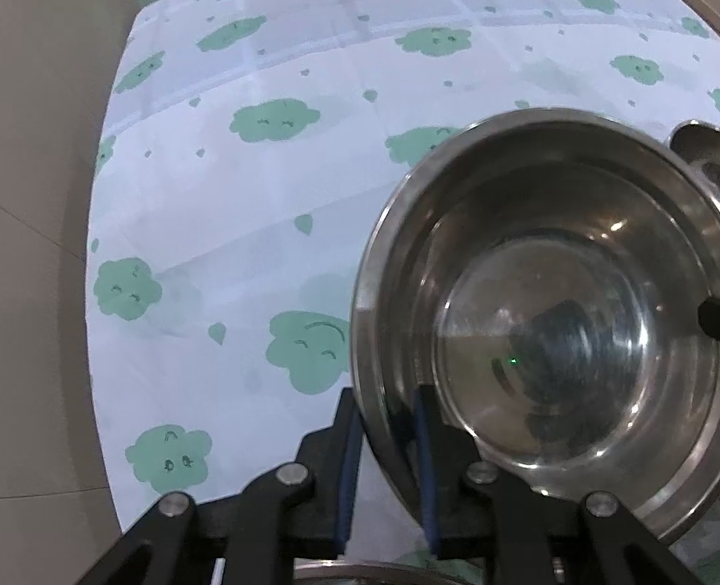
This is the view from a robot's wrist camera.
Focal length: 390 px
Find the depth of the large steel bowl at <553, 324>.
Its depth is about 160 mm.
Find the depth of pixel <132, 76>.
Its depth is about 324 mm.
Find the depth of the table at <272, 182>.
Its depth is about 254 mm.
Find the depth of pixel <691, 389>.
Its depth is about 129 mm.
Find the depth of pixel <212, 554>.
Its depth is about 66 mm.
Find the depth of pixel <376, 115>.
Its depth is about 262 mm.
